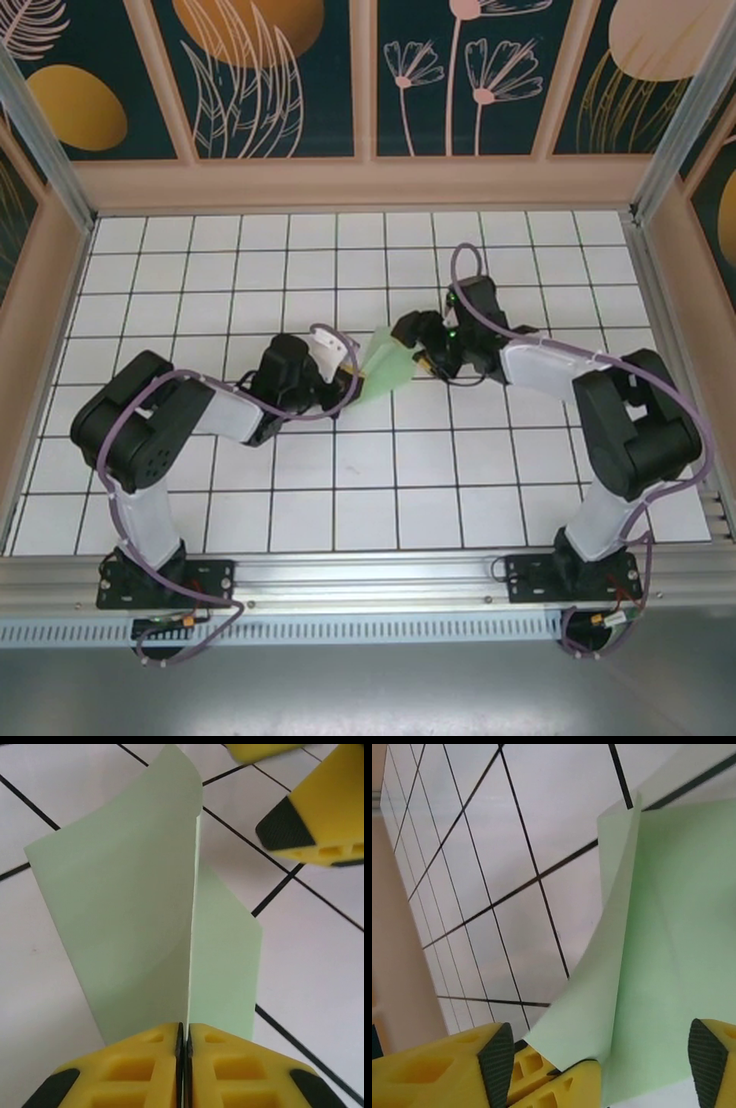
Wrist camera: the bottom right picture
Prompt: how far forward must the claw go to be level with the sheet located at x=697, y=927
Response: about 5.5 centimetres

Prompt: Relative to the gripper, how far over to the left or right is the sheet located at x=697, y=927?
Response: right: 4.4 centimetres

